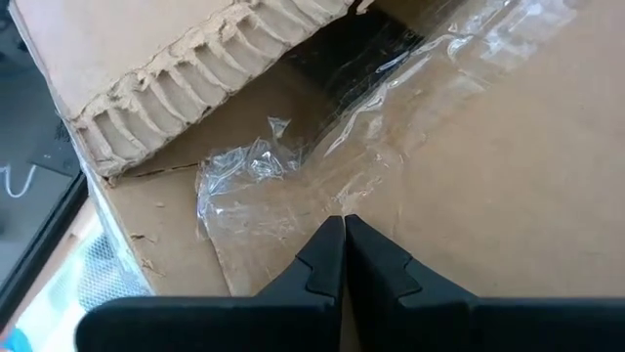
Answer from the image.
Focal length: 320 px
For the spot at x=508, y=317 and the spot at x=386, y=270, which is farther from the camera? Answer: spot at x=386, y=270
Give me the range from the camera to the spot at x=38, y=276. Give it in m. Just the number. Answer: 0.375
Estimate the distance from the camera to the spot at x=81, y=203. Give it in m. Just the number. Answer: 0.402
